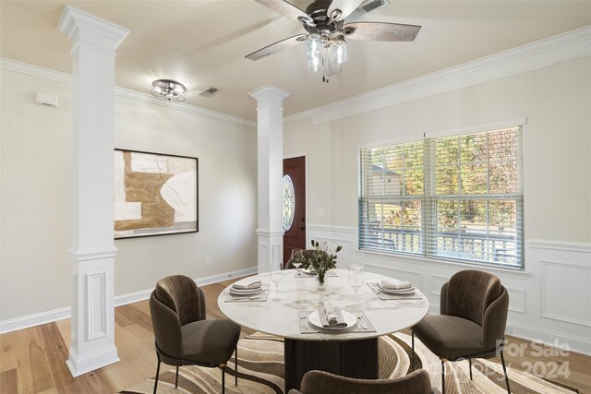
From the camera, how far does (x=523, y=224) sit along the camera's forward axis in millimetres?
2943

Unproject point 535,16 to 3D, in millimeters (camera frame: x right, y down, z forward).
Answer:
(1884, -1423, 2367)

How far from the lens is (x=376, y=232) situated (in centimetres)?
407

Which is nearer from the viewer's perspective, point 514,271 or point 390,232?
point 514,271

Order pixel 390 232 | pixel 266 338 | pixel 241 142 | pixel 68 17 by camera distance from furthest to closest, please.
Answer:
pixel 241 142 > pixel 390 232 > pixel 266 338 > pixel 68 17

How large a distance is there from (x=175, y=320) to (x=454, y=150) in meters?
3.22

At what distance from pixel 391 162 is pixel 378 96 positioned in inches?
35.3

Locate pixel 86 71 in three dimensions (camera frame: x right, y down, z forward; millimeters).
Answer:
(-1658, -996, 2387)

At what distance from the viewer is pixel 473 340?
72.0 inches

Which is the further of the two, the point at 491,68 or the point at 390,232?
the point at 390,232

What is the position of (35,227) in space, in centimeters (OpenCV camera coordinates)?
(-279, 33, 323)

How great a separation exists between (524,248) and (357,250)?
185 centimetres

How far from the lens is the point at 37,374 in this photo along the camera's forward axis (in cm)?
234

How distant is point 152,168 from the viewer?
4.13 metres

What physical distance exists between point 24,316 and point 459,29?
5.04m

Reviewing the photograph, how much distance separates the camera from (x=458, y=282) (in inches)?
88.5

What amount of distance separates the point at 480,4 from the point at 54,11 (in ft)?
10.5

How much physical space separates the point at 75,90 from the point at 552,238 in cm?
433

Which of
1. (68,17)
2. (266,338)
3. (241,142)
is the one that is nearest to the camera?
(68,17)

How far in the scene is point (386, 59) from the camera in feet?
10.1

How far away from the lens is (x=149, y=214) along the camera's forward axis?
13.4 ft

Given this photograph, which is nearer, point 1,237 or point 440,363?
point 440,363

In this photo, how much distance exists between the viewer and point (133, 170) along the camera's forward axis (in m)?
3.95
